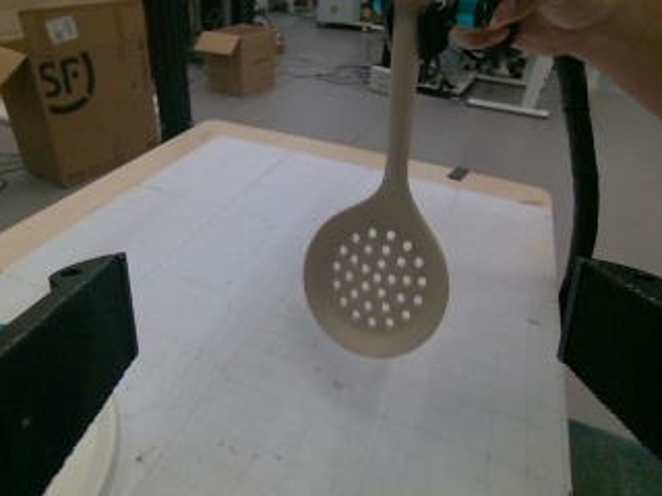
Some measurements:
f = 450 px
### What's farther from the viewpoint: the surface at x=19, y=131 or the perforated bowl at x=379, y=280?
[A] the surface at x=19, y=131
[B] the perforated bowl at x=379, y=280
[A] the surface at x=19, y=131

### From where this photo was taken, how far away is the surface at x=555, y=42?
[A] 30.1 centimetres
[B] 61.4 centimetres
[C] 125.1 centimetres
[A] 30.1 centimetres

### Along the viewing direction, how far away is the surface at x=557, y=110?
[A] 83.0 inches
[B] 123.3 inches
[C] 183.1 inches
[B] 123.3 inches

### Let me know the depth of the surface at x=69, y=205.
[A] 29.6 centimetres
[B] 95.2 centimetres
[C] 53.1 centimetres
[C] 53.1 centimetres

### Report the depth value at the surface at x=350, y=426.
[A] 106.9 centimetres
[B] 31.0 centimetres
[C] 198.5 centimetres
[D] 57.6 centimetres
[B] 31.0 centimetres

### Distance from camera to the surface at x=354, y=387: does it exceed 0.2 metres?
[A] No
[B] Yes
[B] Yes

